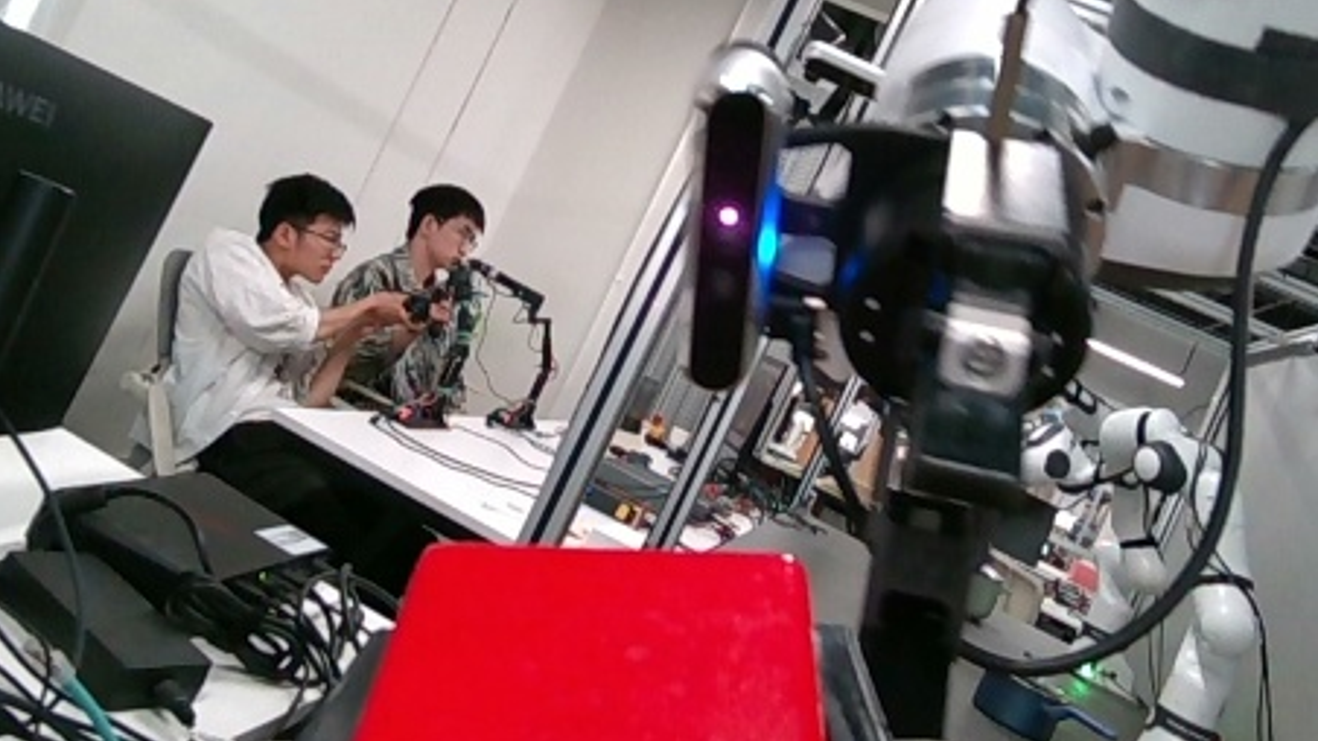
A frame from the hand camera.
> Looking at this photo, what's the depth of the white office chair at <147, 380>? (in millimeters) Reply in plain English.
2506 mm or so.
